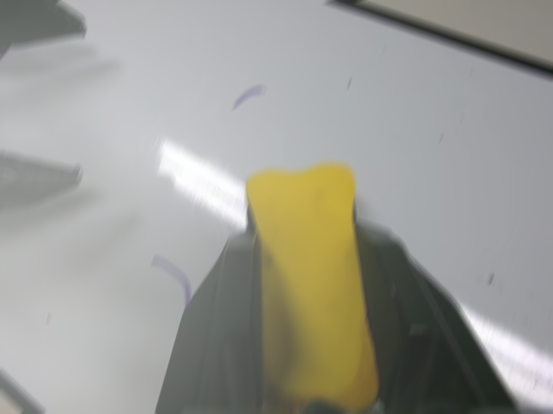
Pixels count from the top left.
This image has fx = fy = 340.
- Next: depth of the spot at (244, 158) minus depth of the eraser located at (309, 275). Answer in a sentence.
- The spot at (244, 158) sits 0.049m further back.
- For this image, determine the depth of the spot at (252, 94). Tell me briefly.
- 0.148m.
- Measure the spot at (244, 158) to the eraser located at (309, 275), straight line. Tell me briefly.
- ~0.065m
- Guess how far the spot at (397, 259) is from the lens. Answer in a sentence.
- The depth is 0.076m.
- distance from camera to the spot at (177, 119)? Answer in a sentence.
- It's 0.149m away.
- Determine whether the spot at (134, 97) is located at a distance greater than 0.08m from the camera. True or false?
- true
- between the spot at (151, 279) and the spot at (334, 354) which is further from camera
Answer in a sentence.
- It would be the spot at (151, 279).
